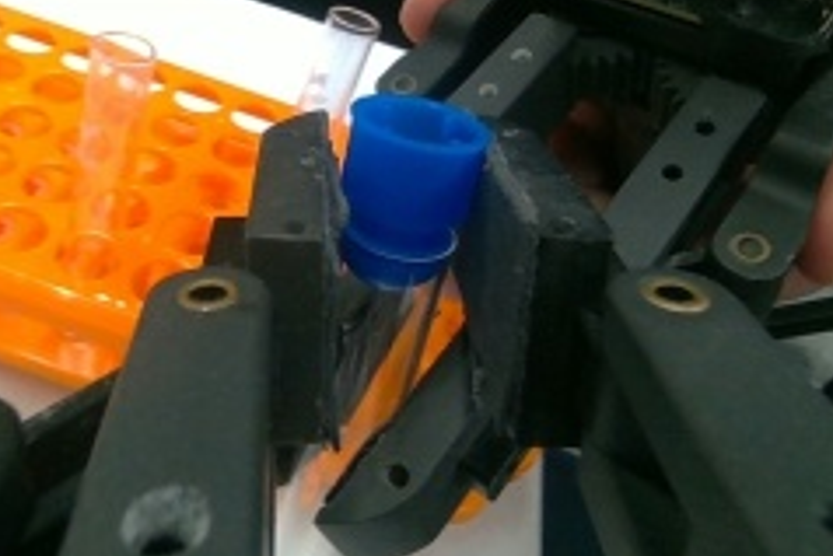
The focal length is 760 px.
End to end, the blue cap spans about 2.6 centimeters.
